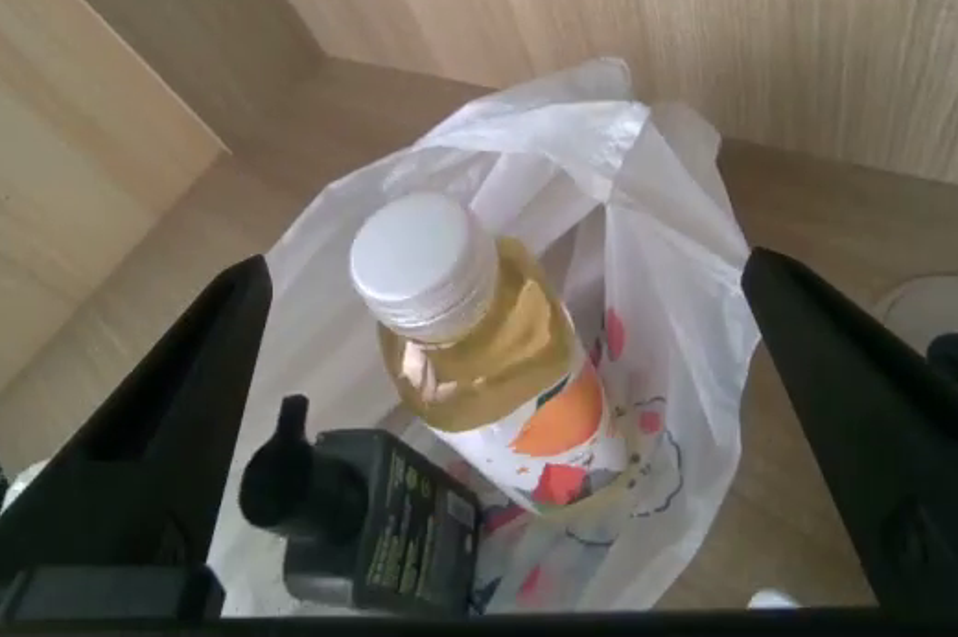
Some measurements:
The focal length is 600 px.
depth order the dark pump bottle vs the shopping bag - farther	the shopping bag
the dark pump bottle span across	0.062 meters
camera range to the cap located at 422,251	0.163 meters
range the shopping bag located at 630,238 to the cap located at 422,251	0.151 meters
